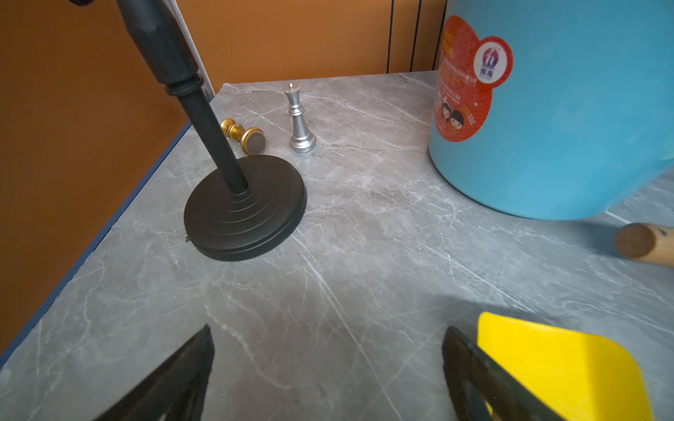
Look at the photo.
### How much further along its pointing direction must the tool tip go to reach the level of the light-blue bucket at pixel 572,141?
It's 0.072 meters.

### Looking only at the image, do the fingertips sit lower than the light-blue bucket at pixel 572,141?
Yes.

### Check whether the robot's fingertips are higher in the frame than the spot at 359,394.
Yes.

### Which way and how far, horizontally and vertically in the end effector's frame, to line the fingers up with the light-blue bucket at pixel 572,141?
It's 0.137 meters right and 0.059 meters up.

